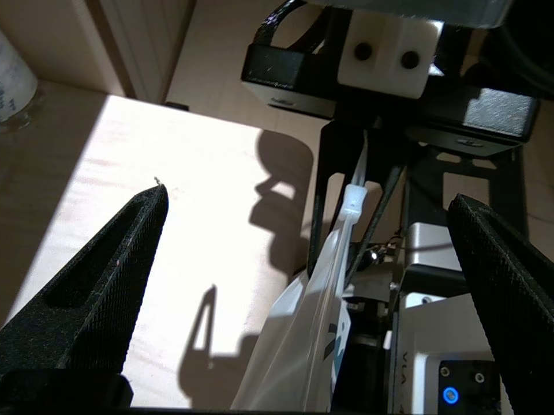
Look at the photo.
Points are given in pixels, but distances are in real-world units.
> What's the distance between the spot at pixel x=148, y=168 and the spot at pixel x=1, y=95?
Around 125 mm.
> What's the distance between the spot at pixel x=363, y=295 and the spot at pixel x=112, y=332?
Around 821 mm.
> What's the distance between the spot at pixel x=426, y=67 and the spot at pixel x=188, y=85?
Around 1323 mm.
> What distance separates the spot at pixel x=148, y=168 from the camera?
Around 345 mm.
